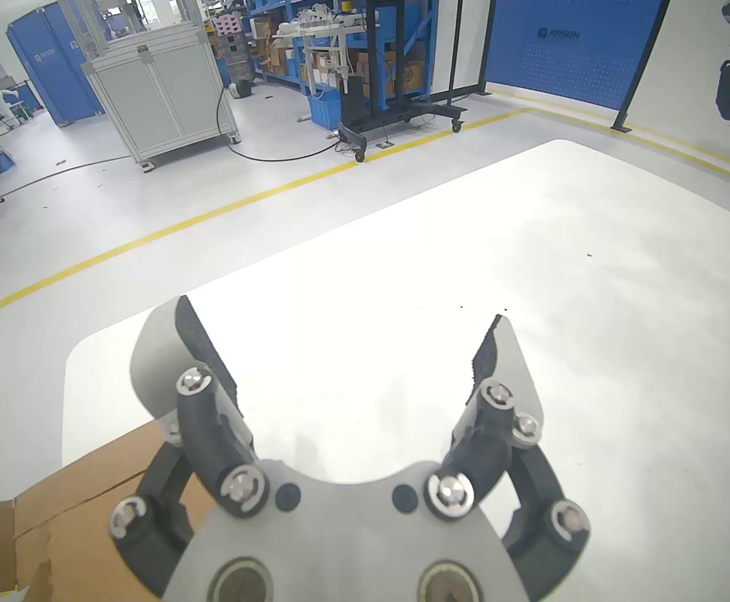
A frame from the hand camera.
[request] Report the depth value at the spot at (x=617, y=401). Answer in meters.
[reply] 0.235 meters.
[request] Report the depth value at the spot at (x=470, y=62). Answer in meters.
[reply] 2.720 meters.
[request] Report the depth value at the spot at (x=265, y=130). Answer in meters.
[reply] 2.822 meters.
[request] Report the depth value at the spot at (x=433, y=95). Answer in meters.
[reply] 2.653 meters.
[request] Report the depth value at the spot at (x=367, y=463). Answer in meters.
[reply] 0.219 meters.
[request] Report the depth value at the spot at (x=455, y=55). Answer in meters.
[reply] 2.365 meters.
